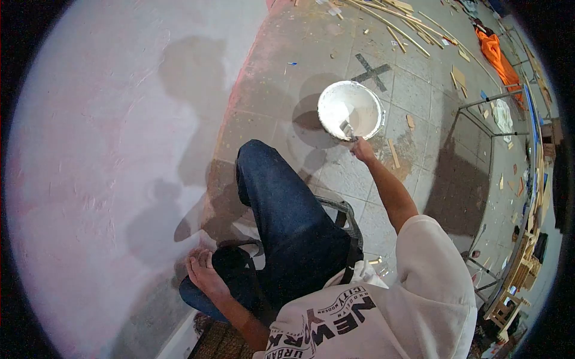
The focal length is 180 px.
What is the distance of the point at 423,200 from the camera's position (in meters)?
0.92

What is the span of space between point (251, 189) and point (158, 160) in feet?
1.43

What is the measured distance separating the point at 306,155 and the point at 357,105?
1.307 ft

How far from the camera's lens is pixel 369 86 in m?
0.89

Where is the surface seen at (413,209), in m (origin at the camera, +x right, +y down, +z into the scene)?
(0.294, 0.054, 0.356)

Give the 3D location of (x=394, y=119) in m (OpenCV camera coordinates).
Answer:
(0.632, -0.401, 0.905)

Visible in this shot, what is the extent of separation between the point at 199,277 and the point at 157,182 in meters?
0.46

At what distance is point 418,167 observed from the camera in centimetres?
91.3

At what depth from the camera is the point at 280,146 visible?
99.0cm

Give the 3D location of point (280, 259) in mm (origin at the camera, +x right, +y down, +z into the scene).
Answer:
(-20, 192, 458)

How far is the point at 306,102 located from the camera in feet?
3.10

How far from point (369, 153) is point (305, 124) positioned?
18.27 inches

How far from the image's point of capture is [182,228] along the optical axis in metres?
0.85

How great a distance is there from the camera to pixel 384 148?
92.2 centimetres

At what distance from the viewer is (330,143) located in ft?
3.11

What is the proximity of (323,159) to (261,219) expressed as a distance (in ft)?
1.94

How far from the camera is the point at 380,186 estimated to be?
0.48 metres

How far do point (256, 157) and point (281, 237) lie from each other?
0.21 m
